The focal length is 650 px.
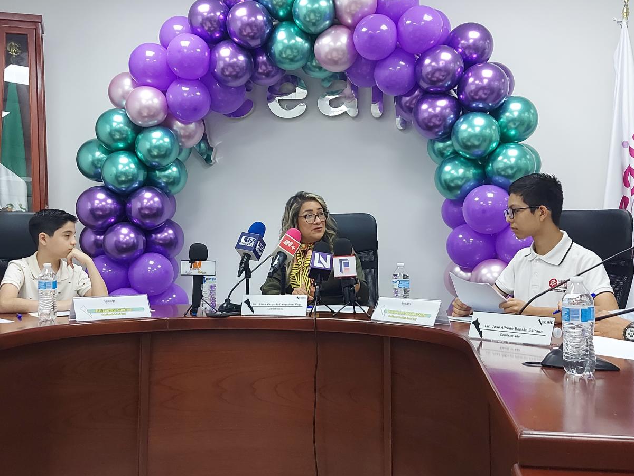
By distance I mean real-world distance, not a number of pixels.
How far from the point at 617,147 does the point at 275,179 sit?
1915 millimetres

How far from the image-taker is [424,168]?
3.88 metres

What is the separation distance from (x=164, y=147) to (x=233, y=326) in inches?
57.4

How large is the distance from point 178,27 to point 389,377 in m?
2.26

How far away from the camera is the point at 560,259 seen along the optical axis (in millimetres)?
2343

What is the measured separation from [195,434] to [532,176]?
4.86ft

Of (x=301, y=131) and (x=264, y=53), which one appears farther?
(x=301, y=131)

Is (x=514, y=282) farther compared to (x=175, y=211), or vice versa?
(x=175, y=211)

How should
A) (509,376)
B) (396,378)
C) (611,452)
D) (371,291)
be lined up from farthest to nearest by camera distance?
1. (371,291)
2. (396,378)
3. (509,376)
4. (611,452)

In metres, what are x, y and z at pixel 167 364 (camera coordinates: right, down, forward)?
(-0.51, 0.43, 2.19)

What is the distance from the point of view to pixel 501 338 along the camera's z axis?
1.67 m

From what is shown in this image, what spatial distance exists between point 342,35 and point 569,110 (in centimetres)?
146

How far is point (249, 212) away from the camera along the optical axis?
4000 millimetres

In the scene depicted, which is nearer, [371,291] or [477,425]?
[477,425]

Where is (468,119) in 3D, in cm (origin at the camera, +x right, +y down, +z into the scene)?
(73, -57, 314)

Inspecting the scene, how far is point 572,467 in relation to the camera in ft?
2.52

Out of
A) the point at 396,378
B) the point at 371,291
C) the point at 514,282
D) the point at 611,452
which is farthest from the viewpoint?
the point at 371,291

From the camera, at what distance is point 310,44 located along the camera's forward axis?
10.7 ft

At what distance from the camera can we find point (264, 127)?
396 cm

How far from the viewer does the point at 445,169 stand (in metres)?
3.31

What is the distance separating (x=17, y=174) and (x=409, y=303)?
271cm

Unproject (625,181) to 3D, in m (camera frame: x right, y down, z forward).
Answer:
(1.61, -0.30, 3.47)

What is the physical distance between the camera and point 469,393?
1.76 m
